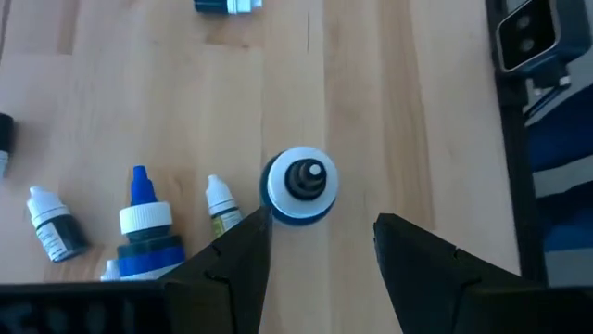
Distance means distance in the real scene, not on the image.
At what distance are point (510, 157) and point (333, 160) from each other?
14.0 cm

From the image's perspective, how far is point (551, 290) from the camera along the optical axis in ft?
0.141

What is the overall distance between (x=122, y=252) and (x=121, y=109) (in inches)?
3.91

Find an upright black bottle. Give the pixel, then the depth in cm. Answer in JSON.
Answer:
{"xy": [300, 184], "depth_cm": 11.1}

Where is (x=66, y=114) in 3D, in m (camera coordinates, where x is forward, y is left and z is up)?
(0.199, 0.156, 0.037)

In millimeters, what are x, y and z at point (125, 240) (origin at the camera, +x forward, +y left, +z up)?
(190, 111, -45)

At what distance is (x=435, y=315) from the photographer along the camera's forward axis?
70 millimetres

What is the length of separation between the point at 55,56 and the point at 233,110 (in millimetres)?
127

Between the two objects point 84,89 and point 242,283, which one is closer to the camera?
point 242,283

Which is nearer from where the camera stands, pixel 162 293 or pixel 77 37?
pixel 162 293

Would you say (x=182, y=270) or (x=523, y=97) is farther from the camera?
(x=523, y=97)

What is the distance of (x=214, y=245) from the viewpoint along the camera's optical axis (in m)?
0.073

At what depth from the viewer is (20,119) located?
0.195 m

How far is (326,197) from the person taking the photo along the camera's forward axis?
0.379 feet

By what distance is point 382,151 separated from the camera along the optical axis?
0.220 m

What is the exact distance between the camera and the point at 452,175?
22.2 centimetres

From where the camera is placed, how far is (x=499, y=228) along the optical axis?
22.0 cm

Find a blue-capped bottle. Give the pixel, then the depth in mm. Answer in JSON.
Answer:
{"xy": [144, 223], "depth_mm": 166}

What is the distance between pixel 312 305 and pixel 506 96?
0.217 m
